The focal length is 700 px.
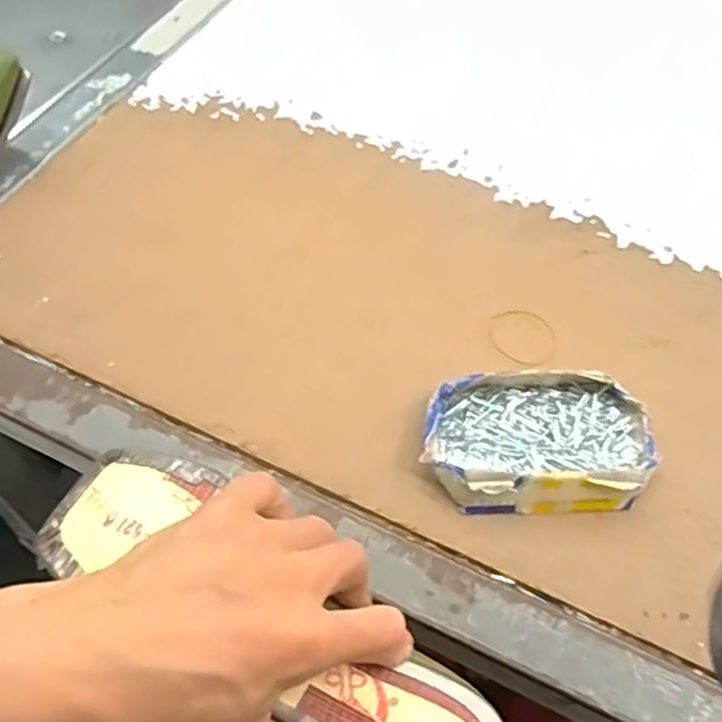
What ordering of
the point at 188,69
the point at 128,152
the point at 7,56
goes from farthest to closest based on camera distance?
the point at 188,69, the point at 128,152, the point at 7,56

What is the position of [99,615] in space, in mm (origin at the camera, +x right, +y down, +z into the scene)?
(-88, 85, 236)

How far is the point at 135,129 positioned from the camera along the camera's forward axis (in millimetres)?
585

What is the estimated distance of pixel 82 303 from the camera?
47.6 cm

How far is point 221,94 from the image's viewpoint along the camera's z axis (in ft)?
2.01

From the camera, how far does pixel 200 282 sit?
1.618 ft

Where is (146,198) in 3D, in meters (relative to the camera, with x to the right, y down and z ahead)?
(-0.164, -0.124, 0.538)

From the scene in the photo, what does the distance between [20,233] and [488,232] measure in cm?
34.6

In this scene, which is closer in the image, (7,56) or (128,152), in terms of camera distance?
(7,56)

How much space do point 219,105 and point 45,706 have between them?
0.51 metres

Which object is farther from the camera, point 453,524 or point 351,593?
point 453,524

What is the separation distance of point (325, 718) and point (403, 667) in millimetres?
39

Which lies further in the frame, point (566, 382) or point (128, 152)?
point (128, 152)

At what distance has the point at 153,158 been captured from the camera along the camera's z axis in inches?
22.29

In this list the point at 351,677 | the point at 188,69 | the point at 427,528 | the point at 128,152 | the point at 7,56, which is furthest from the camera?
the point at 188,69

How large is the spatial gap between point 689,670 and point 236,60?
1.922 ft

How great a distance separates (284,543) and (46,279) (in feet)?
1.00

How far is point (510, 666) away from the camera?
362 millimetres

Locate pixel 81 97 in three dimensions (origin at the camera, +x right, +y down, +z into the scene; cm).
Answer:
(-23.7, -22.4, 59.8)

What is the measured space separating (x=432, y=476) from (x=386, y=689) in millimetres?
143

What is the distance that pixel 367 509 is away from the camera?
404mm

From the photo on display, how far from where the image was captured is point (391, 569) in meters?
0.38

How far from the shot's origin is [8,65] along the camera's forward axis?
51.0 cm
